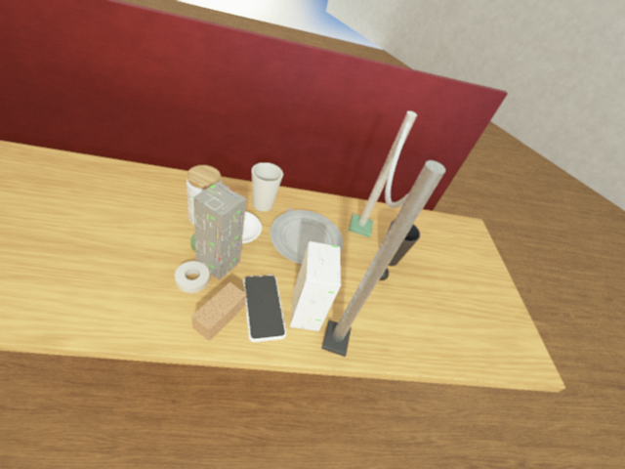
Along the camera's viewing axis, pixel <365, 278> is 56 cm out.
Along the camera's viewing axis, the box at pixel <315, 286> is 62 cm out.
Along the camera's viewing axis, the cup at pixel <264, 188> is 87 cm out.
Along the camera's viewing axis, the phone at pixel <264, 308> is 73 cm out.
